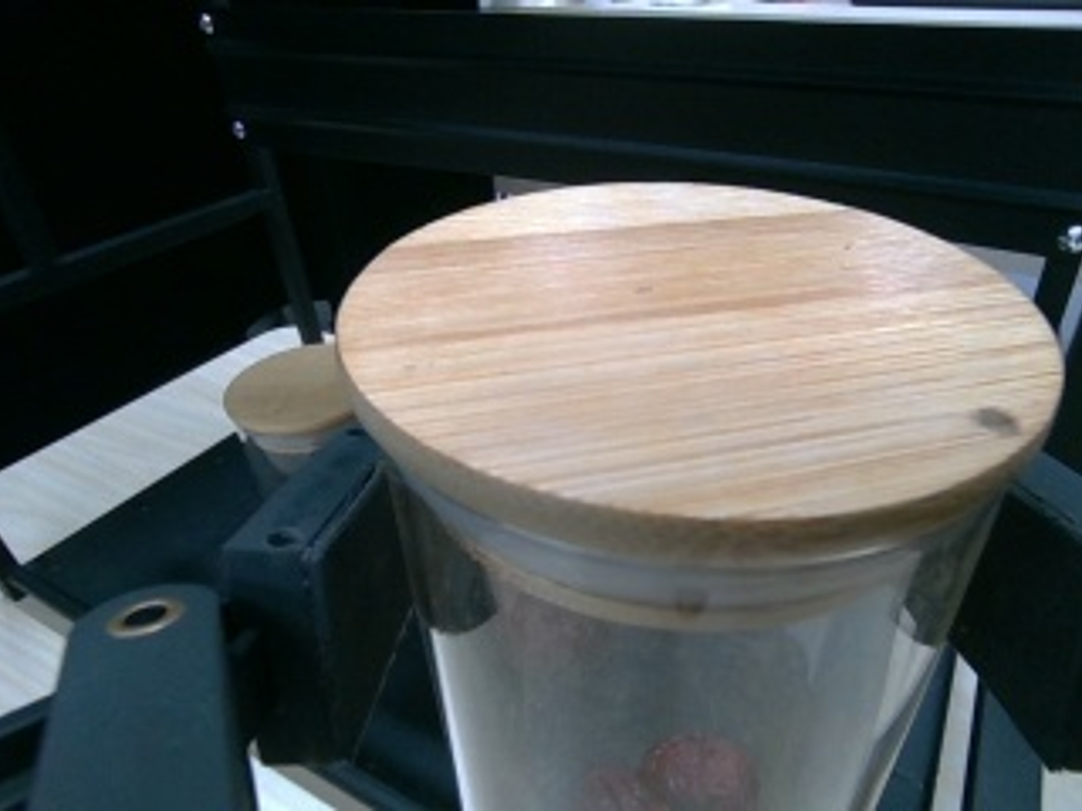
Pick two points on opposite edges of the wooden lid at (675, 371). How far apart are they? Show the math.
Actual size ≈ 5.2 cm
Opposite edges: (344, 353), (1056, 393)
Apparent size = √((1056 - 344)² + (393 - 353)²) = 713 px
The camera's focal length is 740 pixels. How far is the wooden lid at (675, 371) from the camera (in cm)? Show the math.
Depth = focal length × actual size / apparent size = 740 × 5.2 / 713 = 5.4 cm
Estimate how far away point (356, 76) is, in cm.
33.4
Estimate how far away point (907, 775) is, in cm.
25.0
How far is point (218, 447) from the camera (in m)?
0.420
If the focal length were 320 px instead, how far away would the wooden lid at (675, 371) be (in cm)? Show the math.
Depth = focal length × actual size / apparent size = 320 × 5.2 / 713 = 2.3 cm
